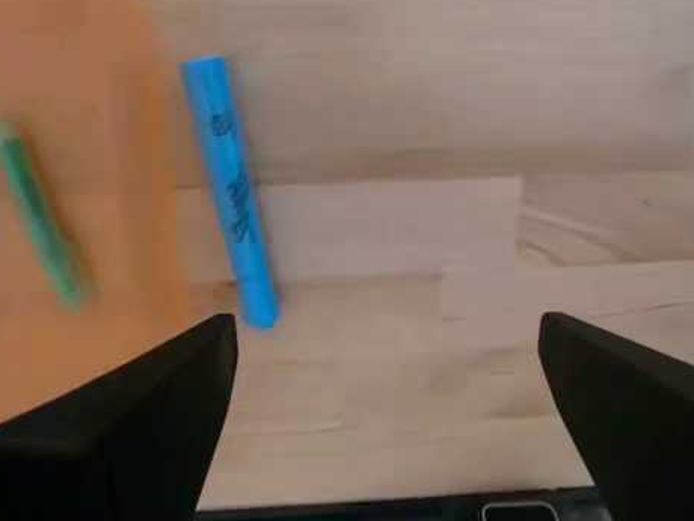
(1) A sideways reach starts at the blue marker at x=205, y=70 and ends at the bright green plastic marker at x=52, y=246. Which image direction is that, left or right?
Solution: left
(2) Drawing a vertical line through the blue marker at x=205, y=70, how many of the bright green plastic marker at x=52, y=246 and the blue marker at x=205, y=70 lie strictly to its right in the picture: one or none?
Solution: none
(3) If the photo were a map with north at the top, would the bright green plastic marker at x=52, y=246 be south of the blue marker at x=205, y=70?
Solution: yes
